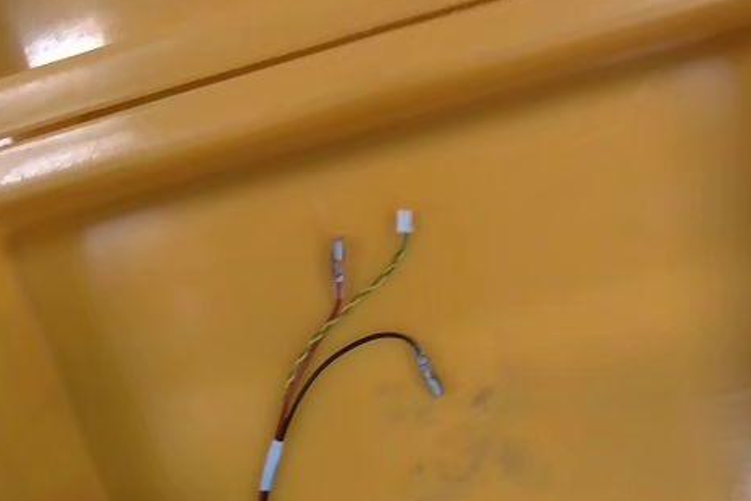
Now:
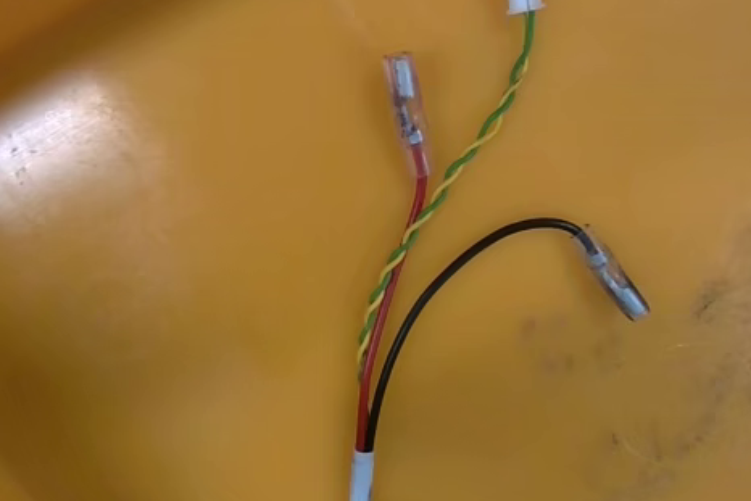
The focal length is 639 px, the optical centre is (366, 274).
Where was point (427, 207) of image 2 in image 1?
[339, 314]
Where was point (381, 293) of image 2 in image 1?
[305, 354]
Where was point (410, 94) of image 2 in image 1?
[339, 258]
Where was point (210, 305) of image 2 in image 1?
[213, 339]
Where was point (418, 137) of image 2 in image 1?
[340, 279]
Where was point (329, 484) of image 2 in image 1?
[254, 457]
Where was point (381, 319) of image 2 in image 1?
[303, 367]
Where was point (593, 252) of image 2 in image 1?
[420, 356]
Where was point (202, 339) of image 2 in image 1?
[204, 356]
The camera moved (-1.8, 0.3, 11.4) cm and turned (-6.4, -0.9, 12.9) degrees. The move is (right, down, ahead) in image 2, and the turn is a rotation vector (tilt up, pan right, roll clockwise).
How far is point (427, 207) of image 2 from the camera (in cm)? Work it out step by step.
In image 1: (339, 314)
Lens distortion: small
With the camera's turn undone = (339, 314) rotated by (6.4, 0.9, -12.9) degrees = (351, 247)
Disparity in x = 351 − 427 = -76 px
Pixels from centre = 351 − 366 = -15 px
Depth = (focal length × move right − pixels from centre × move ahead) / disparity = (639 × (-1.8) − (-15) × 11.4) / (-76) = (-1150.2 − (-171)) / (-76) = -979.2 / (-76) = 12.9 cm
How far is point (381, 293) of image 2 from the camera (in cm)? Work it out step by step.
In image 1: (305, 354)
Lens distortion: small
With the camera's turn undone = (305, 354) rotated by (6.4, 0.9, -12.9) degrees = (327, 293)
Disparity in x = 327 − 381 = -54 px
Pixels from centre = 327 − 366 = -39 px
Depth = (focal length × move right − pixels from centre × move ahead) / disparity = (639 × (-1.8) − (-39) × 11.4) / (-54) = (-1150.2 − (-444.6)) / (-54) = -705.6 / (-54) = 13.1 cm
